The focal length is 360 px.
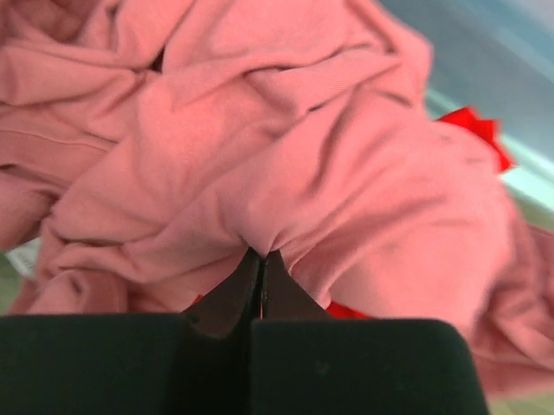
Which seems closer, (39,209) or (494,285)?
(39,209)

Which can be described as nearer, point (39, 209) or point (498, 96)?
point (39, 209)

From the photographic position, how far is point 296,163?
0.443 feet

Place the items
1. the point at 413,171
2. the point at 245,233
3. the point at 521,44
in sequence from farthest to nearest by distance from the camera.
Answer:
the point at 521,44 > the point at 413,171 > the point at 245,233

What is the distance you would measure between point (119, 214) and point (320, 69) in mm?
105

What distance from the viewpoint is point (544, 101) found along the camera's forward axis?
19.9cm

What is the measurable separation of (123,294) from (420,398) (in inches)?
5.87

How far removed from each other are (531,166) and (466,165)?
0.415 feet

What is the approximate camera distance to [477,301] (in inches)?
6.50

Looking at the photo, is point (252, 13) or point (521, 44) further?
point (521, 44)

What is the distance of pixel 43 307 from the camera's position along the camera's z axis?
0.139 meters

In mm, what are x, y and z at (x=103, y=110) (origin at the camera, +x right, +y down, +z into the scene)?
(-79, -45, 162)

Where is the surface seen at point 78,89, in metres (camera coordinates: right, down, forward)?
(-0.090, -0.053, 0.160)

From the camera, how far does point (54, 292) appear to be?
0.464 feet

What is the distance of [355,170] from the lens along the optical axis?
14.1 cm

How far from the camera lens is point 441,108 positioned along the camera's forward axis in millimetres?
234

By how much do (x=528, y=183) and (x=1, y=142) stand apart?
32.7cm

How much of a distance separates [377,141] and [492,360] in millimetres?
145

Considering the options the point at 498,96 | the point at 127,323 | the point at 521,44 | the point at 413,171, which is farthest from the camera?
the point at 498,96

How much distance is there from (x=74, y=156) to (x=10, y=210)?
1.33 inches

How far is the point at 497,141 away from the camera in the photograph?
0.217m

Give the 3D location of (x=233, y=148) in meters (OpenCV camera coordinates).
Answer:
(-0.018, -0.024, 0.147)

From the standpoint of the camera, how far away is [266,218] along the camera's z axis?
12.8 cm
